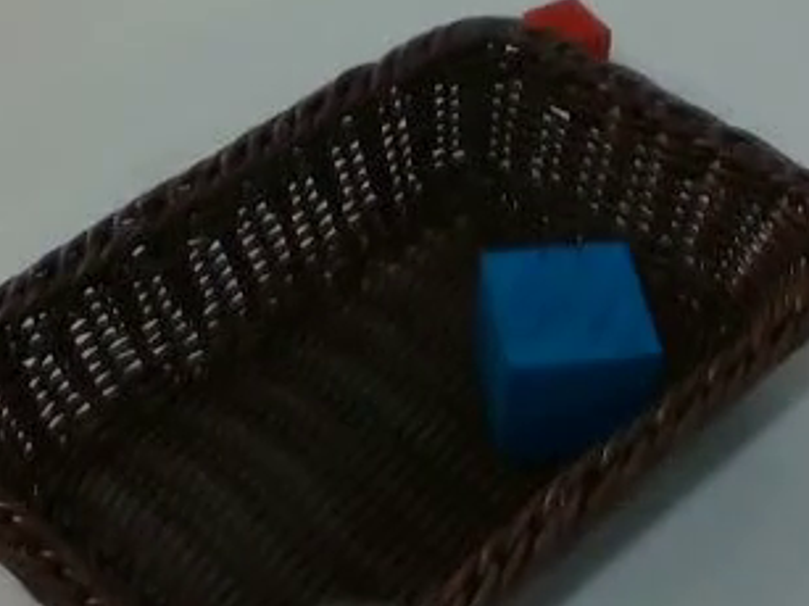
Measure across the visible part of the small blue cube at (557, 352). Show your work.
Actual size ≈ 5.9 cm
Opposite edges: (479, 360), (660, 342)
Size in pixels = √((660 − 479)² + (360 − 342)²) = 182 px
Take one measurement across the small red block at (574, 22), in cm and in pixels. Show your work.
Actual size ≈ 3.4 cm
Opposite edges: (537, 6), (610, 38)
Size in pixels = √((610 − 537)² + (38 − 6)²) = 80 px
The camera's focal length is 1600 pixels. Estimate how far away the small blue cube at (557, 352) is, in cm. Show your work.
Distance from the camera = focal length × actual size ÷ size in pixels = 1600 × 5.9 ÷ 182 = 51.9 cm
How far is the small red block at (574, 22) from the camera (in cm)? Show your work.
Distance from the camera = focal length × actual size ÷ size in pixels = 1600 × 3.4 ÷ 80 = 68.0 cm
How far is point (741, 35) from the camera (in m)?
0.728
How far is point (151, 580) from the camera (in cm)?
50.5
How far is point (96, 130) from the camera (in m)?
0.686
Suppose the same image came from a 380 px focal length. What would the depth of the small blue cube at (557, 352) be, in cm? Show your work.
Distance from the camera = focal length × actual size ÷ size in pixels = 380 × 5.9 ÷ 182 = 12.3 cm
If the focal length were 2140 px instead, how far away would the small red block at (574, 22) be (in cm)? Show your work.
Distance from the camera = focal length × actual size ÷ size in pixels = 2140 × 3.4 ÷ 80 = 91.0 cm
